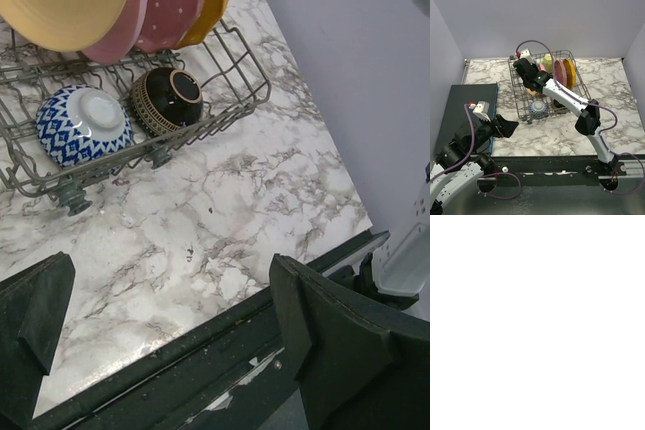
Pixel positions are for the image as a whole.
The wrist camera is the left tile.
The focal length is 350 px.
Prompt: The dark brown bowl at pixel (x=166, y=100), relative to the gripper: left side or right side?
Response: Left.

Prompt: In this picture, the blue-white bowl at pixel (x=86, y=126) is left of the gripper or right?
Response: The answer is left.

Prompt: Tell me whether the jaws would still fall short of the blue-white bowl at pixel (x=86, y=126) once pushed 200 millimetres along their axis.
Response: Yes

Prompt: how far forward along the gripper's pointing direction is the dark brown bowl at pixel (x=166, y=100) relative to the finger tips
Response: 34.0 centimetres.

